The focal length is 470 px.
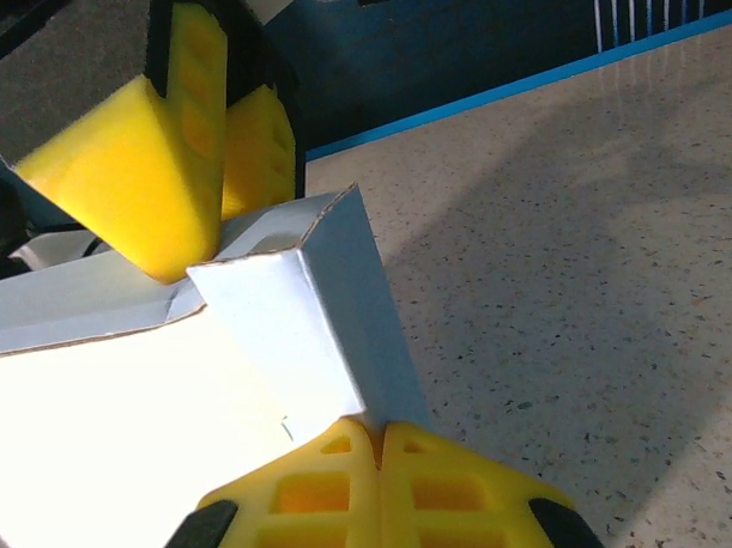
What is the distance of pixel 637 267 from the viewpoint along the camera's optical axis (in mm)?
232

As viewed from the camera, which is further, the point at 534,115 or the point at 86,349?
the point at 534,115

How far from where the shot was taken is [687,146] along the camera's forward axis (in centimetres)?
30.5

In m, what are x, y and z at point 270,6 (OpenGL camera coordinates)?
(-0.031, 0.088, -0.153)

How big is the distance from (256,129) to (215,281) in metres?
0.07

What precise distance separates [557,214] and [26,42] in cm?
27.1

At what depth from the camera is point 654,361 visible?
0.611 ft

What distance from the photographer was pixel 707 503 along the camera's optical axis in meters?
0.14

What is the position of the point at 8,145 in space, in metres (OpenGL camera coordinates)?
(-0.073, 0.026, -0.096)

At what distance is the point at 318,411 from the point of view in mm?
90

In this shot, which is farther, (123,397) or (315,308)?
(123,397)

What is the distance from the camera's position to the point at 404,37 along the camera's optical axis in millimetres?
539

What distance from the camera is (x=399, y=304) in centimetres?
27.3

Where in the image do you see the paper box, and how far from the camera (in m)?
(108, 390), 0.105 m

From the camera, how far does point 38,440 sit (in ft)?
0.40

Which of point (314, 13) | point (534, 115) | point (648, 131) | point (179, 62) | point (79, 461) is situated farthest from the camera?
point (314, 13)

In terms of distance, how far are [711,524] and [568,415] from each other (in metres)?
0.05
